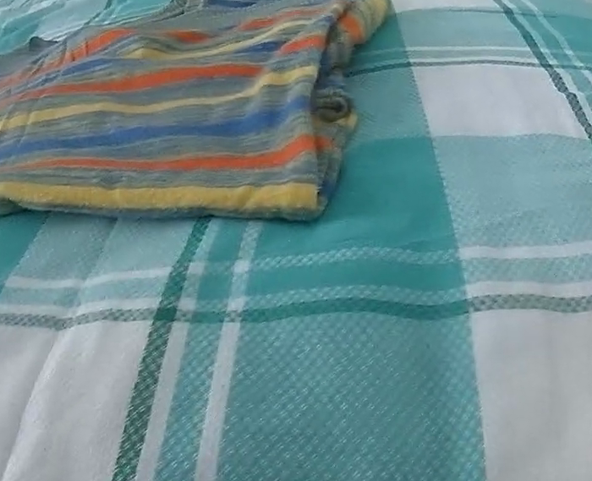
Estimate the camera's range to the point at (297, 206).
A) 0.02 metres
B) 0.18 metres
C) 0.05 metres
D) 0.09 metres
B
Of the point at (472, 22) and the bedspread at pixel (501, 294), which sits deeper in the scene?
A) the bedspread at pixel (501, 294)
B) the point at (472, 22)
B
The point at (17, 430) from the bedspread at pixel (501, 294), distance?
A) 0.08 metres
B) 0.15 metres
B
